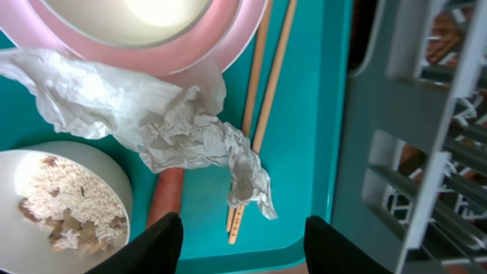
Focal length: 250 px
Would the white bowl located at (27, 257) remain out ahead of the end effector after it moves 10 centimetres forward? True or false?
=> false
What is the separation between the fingertips and the white tissue wad in cm? Roughly is fine. Don't use digits.
=> eleven centimetres
Relative to the gripper, how far over to the left or right is the white bowl located at (27, 257) in cm? Roughly is fine. Don't use digits.
=> left by eighteen centimetres
